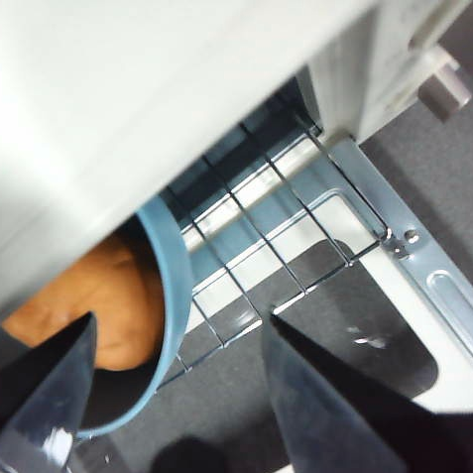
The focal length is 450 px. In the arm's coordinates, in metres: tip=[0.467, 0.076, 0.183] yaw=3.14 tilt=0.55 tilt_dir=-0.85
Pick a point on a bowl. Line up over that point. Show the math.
Bowl: at (174, 289)
Spot straight below the gripper: (273, 289)
Offset right in the image ≈ -0.010 m
Offset up in the image ≈ 0.008 m
Image right, in the arm's axes = (cos(yaw), sin(yaw)) = (cos(3.14), sin(3.14)) = (-1.000, 0.002)
Image up, in the arm's axes = (-sin(yaw), cos(yaw)) = (-0.002, -1.000)
Move = offset right × image right + offset up × image up = -0.010 × (-1.000, 0.002) + 0.008 × (-0.002, -1.000) = (0.010, -0.008) m
Target = tip + move = (0.467, 0.076) + (0.010, -0.008) = (0.477, 0.068) m
Length of the move = √(0.010² + (-0.008)²) = 0.013 m
Lined up already (within 0.02 m)? 0.013 < 0.02, so yes
